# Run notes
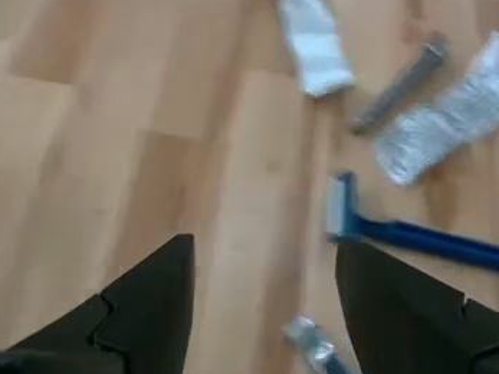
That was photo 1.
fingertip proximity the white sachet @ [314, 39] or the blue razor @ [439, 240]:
the blue razor
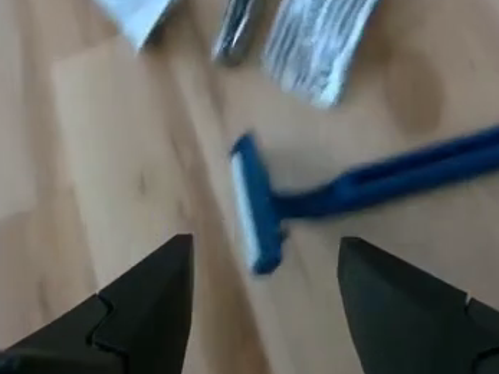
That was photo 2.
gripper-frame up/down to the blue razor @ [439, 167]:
up by 2 cm
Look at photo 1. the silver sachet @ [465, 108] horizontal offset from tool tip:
right by 12 cm
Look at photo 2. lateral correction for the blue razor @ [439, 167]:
right
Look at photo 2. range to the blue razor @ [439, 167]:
12 cm
